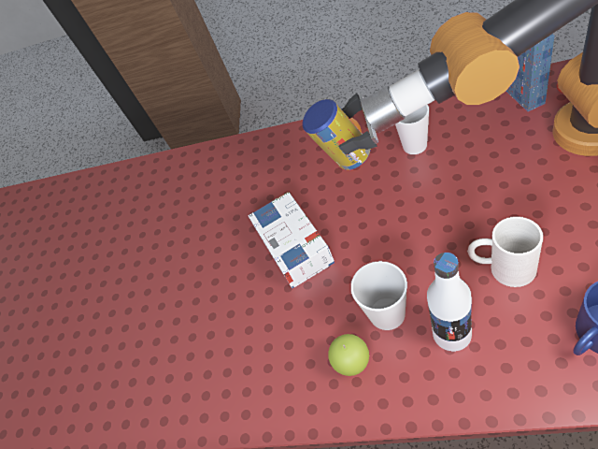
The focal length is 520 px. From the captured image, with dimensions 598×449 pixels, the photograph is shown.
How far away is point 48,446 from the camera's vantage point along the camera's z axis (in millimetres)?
944

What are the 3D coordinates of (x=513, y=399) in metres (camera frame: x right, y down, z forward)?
(0.316, 0.259, 0.795)

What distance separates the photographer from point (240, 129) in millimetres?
2357

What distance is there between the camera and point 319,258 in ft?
3.19

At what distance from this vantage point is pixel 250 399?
0.90 m

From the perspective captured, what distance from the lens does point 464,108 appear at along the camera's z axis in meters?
1.14

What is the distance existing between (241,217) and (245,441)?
463 mm

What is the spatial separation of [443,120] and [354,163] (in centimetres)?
33.7

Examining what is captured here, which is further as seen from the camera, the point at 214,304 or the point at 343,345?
the point at 214,304

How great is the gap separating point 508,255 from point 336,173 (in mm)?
423

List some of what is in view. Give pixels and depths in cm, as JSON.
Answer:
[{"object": "cup", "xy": [381, 294], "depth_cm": 92.6}, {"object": "can", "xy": [334, 133], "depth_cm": 84.4}]

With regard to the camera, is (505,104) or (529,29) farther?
(505,104)

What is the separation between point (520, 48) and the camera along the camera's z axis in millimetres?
765

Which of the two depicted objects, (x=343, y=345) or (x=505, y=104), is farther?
(x=505, y=104)

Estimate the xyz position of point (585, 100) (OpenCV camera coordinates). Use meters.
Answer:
(0.478, -0.207, 0.909)

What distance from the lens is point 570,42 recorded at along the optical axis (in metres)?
2.12

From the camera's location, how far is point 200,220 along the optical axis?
1.16 meters

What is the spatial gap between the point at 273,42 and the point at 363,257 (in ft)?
6.41
